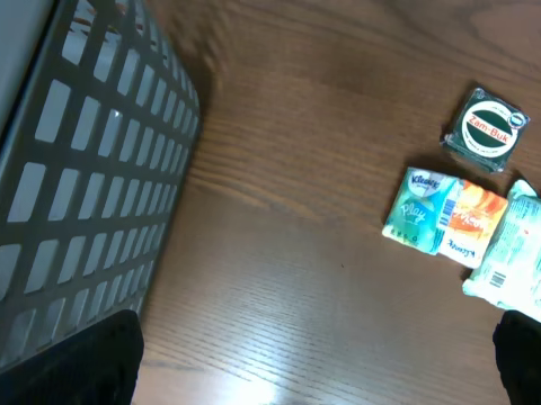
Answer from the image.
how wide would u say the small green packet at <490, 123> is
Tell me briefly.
Approximately 6.3cm.

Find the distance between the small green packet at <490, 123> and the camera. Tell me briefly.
Somewhere near 35.8cm.

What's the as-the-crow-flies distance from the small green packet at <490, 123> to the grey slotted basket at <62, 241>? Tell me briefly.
roughly 36.2cm

